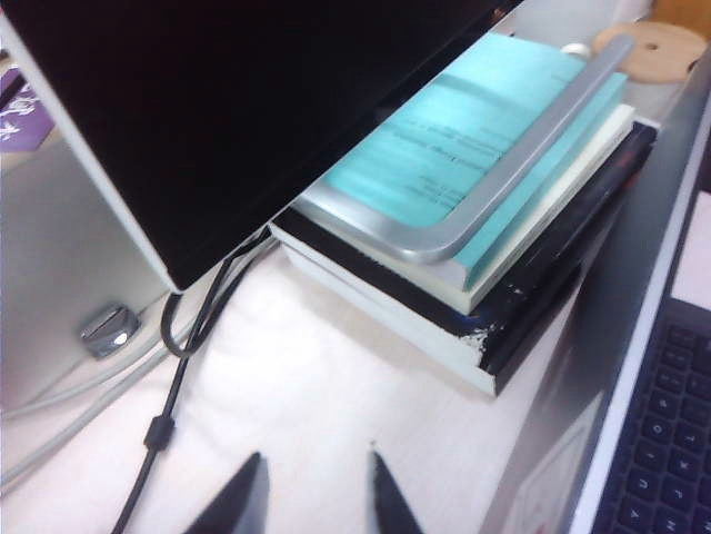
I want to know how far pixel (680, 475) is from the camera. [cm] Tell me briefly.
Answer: That's 29.6 cm.
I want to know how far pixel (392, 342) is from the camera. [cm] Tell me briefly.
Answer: That's 38.4 cm.
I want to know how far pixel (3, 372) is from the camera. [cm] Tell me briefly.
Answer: That's 35.6 cm.
